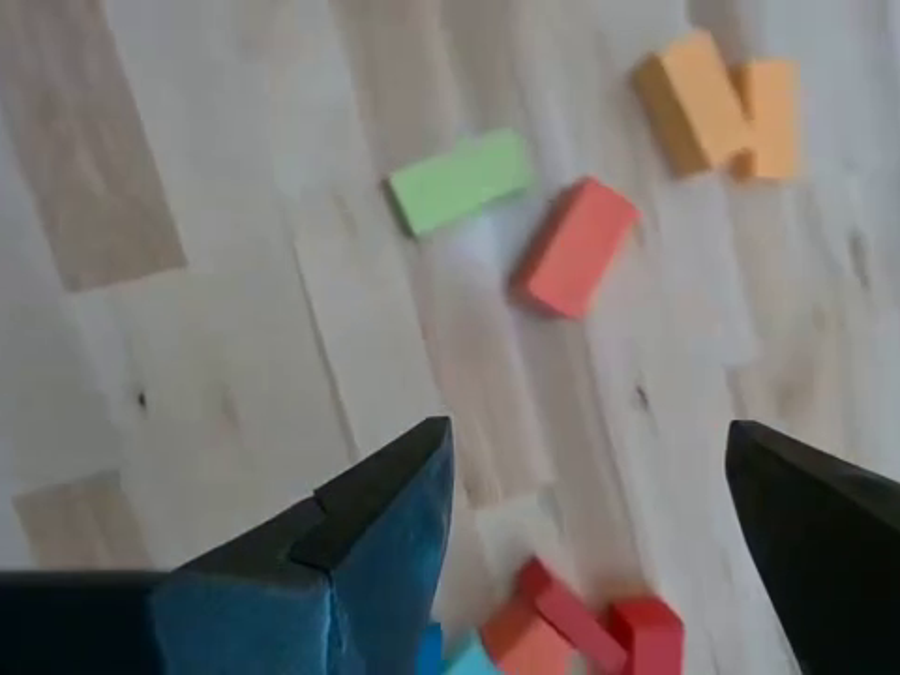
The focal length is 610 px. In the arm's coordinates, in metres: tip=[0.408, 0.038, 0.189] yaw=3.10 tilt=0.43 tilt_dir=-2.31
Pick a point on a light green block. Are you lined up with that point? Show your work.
Light green block: pixel (462, 182)
Where the gripper would land: (452, 366)
Offset right in the picture ≈ 0.002 m
Offset up in the picture ≈ 0.083 m
Picture right, in the arm's axes = (cos(yaw), sin(yaw)) = (cos(3.10), sin(3.10)) = (-0.999, 0.042)
Picture up, in the arm's axes = (-sin(yaw), cos(yaw)) = (-0.042, -0.999)
Move = offset right · picture right + offset up · picture up = 0.002 · (-0.999, 0.042) + 0.083 · (-0.042, -0.999) = (-0.005, -0.083) m
Goal = tip + move = (0.408, 0.038) + (-0.005, -0.083) = (0.403, -0.045) m
Distance to move = √((-0.005)² + (-0.083)²) = 0.083 m
Lined up (within 0.02 m)? 0.083 ≥ 0.02, so no
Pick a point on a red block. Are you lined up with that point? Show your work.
Red block: pixel (576, 244)
Where the gripper would land: (452, 366)
Offset right in the picture ≈ 0.052 m
Offset up in the picture ≈ 0.056 m
Picture right, in the arm's axes = (cos(yaw), sin(yaw)) = (cos(3.10), sin(3.10)) = (-0.999, 0.042)
Picture up, in the arm's axes = (-sin(yaw), cos(yaw)) = (-0.042, -0.999)
Move = offset right · picture right + offset up · picture up = 0.052 · (-0.999, 0.042) + 0.056 · (-0.042, -0.999) = (-0.054, -0.054) m
Goal = tip + move = (0.408, 0.038) + (-0.054, -0.054) = (0.354, -0.016) m
Distance to move = √((-0.054)² + (-0.054)²) = 0.076 m
Lined up (within 0.02 m)? 0.076 ≥ 0.02, so no
